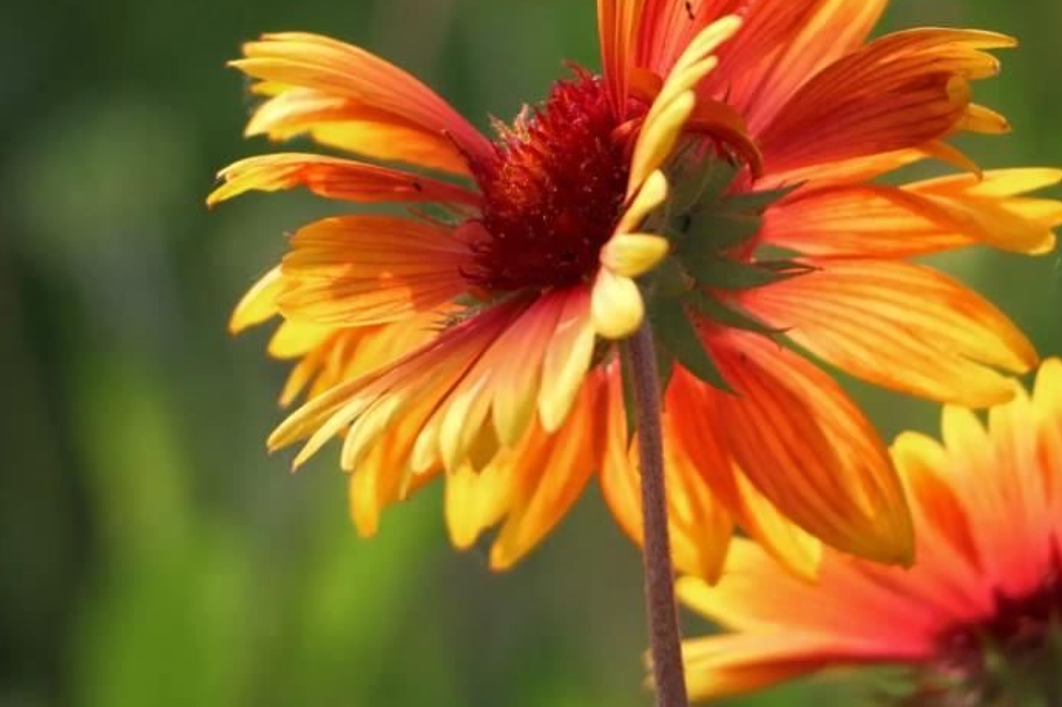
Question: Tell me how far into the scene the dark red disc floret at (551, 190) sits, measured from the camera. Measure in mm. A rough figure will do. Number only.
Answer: 258

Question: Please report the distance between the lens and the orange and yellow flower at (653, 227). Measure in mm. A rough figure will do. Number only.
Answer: 247

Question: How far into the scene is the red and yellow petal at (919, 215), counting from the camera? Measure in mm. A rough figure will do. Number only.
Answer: 247

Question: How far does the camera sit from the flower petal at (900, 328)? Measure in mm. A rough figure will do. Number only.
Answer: 247

